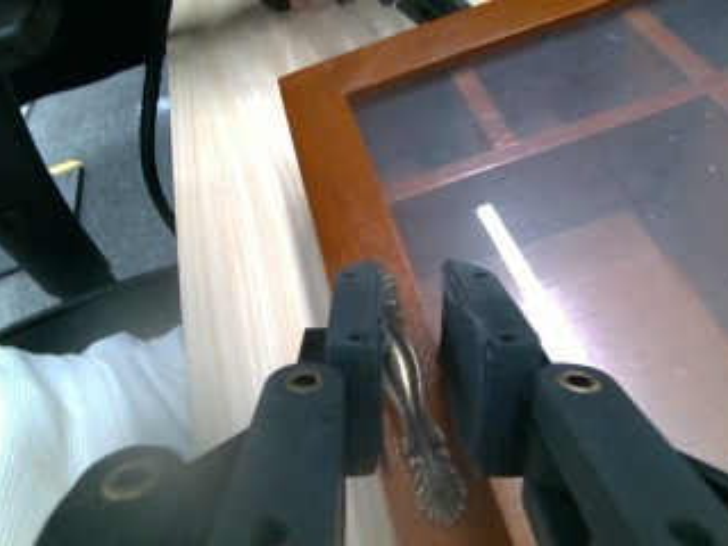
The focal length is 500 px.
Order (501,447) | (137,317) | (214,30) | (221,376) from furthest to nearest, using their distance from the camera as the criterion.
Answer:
1. (137,317)
2. (214,30)
3. (221,376)
4. (501,447)

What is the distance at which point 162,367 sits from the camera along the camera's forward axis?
0.292 m

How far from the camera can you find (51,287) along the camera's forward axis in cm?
43.8

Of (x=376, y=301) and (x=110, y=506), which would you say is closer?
(x=110, y=506)

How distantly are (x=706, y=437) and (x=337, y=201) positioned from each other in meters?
0.123

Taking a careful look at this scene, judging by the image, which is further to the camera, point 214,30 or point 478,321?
point 214,30

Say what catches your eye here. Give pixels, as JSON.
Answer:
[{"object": "brass handle", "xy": [403, 376]}]

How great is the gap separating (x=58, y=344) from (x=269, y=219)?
0.884ft

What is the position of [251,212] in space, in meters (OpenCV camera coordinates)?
(-0.054, -0.029, 0.240)

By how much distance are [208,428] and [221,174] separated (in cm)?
13.3

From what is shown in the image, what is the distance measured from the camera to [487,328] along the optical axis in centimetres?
8.0

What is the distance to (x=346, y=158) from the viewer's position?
175mm

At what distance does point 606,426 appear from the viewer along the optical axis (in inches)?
2.40

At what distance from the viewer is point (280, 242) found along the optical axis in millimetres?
226

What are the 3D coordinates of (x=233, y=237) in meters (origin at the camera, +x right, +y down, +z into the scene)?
(-0.062, -0.017, 0.234)

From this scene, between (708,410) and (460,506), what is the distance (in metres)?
0.085

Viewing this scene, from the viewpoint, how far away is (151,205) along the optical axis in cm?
120.6

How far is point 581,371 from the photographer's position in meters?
0.073
